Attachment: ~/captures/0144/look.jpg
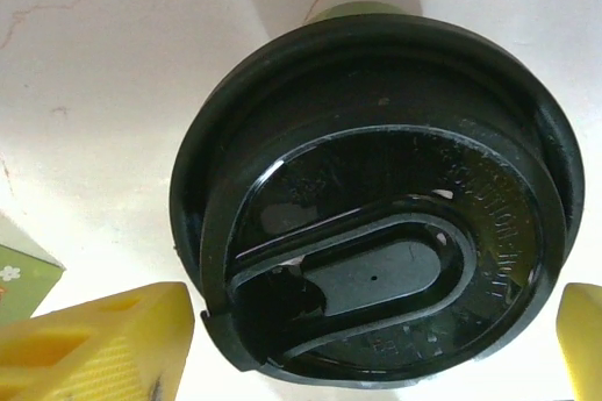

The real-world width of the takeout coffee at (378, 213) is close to 8 cm.
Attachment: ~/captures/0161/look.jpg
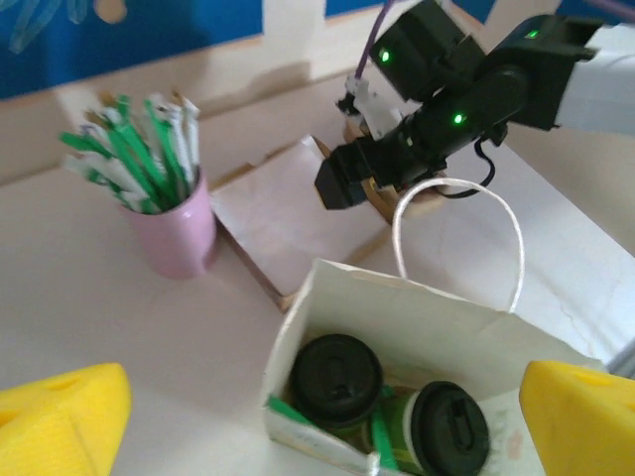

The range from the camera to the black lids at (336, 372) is 36 cm.
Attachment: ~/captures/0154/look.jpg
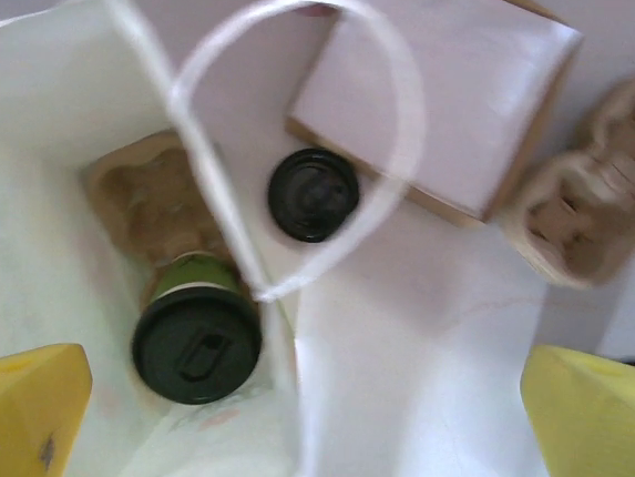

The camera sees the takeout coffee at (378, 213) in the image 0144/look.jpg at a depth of 8 cm.
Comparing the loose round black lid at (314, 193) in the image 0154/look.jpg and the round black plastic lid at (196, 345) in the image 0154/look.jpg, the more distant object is the loose round black lid.
